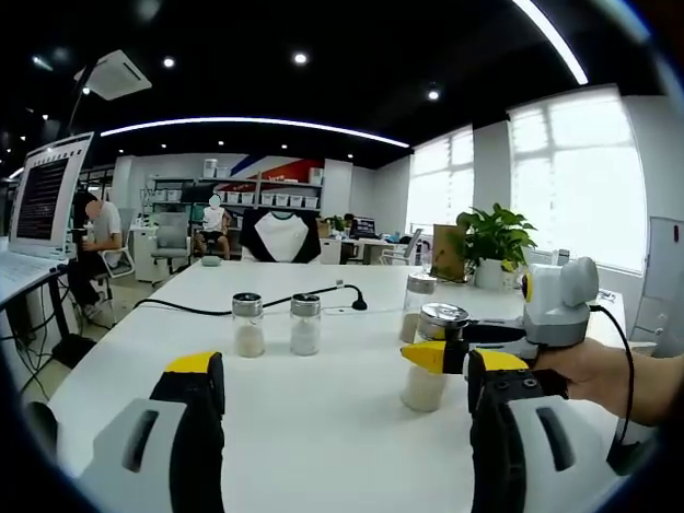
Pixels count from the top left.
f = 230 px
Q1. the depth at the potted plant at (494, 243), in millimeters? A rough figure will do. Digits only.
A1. 772

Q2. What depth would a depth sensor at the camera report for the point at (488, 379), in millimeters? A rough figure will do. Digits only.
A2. 75

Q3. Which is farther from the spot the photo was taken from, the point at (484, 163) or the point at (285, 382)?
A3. point at (484, 163)

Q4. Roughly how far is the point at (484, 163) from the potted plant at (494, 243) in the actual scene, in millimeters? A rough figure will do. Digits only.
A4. 2296

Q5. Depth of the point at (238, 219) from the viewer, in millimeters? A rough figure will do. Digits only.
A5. 4473

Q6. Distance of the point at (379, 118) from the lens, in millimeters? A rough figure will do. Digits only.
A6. 3300

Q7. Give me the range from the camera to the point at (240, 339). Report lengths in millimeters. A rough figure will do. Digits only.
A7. 290

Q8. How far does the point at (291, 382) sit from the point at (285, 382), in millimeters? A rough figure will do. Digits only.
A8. 8

